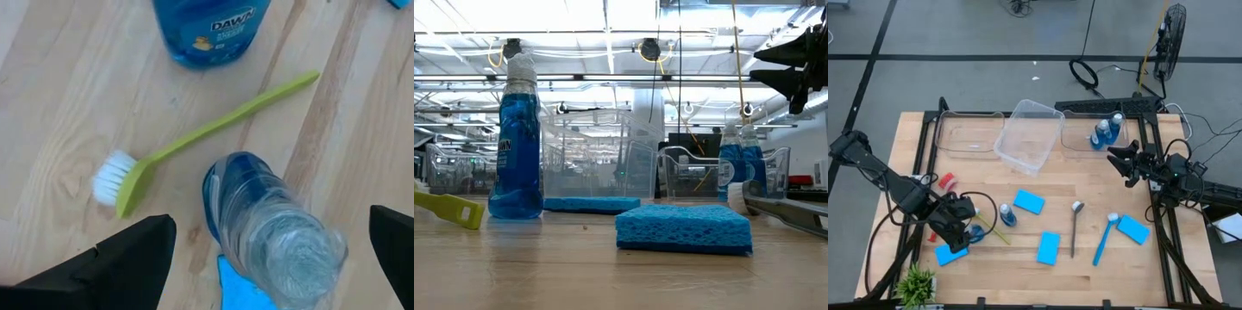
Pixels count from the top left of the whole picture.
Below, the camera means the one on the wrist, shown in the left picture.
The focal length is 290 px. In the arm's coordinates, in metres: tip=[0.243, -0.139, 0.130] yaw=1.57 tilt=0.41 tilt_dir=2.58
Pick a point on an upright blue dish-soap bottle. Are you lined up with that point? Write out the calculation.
Upright blue dish-soap bottle: pixel (211, 31)
Going straight down, the gripper lands at: (269, 217)
Error right in the picture ~ -0.012 m
Error up in the picture ~ 0.102 m
Picture right, in the arm's axes = (cos(yaw), sin(yaw)) = (cos(1.57), sin(1.57)) = (0.001, 1.000)
Picture up, in the arm's axes = (-sin(yaw), cos(yaw)) = (-1.000, 0.001)
Move = error right * picture right + error up * picture up = -0.012 * (0.001, 1.000) + 0.102 * (-1.000, 0.001) = (-0.102, -0.012) m
Target = tip + move = (0.243, -0.139) + (-0.102, -0.012) = (0.141, -0.151) m
Length of the move = sqrt((-0.102)**2 + (-0.012)**2) = 0.103 m
Lined up (within 0.02 m)? 0.103 >= 0.02, so no
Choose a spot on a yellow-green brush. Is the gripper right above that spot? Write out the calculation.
Yellow-green brush: pixel (195, 137)
Going straight down, the gripper lands at: (269, 217)
Error right in the picture ~ -0.019 m
Error up in the picture ~ 0.041 m
Picture right, in the arm's axes = (cos(yaw), sin(yaw)) = (cos(1.57), sin(1.57)) = (0.001, 1.000)
Picture up, in the arm's axes = (-sin(yaw), cos(yaw)) = (-1.000, 0.001)
Move = error right * picture right + error up * picture up = -0.019 * (0.001, 1.000) + 0.041 * (-1.000, 0.001) = (-0.041, -0.019) m
Target = tip + move = (0.243, -0.139) + (-0.041, -0.019) = (0.202, -0.158) m
Length of the move = sqrt((-0.041)**2 + (-0.019)**2) = 0.045 m
Lined up (within 0.02 m)? 0.045 >= 0.02, so no
